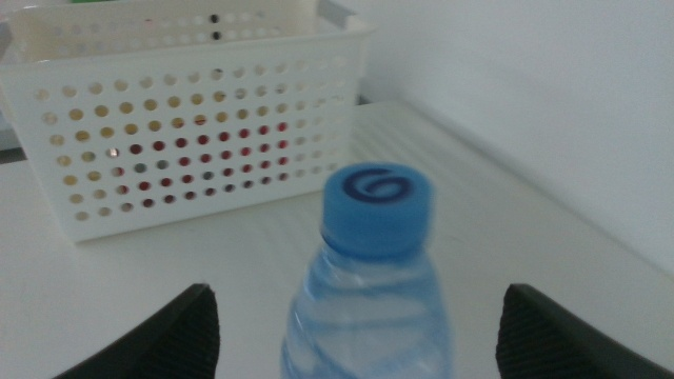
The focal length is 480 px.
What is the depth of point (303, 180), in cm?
42.0
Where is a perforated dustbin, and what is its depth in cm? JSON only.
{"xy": [179, 116], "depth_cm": 33.2}
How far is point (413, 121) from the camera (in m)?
0.607
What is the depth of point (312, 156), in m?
0.407
